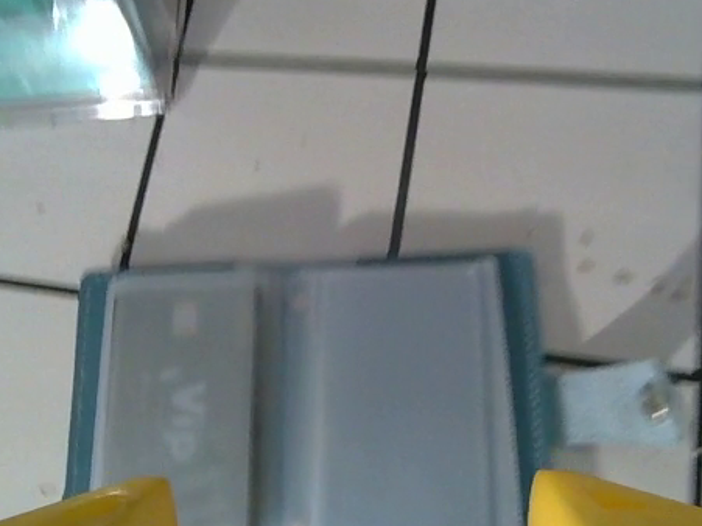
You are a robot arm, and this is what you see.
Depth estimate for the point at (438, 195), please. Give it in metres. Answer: 0.217 m
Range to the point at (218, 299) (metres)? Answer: 0.209 m
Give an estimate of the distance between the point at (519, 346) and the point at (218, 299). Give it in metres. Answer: 0.100 m
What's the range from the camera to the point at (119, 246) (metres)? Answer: 0.230 m
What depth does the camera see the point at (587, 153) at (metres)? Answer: 0.213 m
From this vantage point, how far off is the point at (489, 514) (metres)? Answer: 0.179 m
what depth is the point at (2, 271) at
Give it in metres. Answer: 0.235 m
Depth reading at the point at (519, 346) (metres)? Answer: 0.193 m
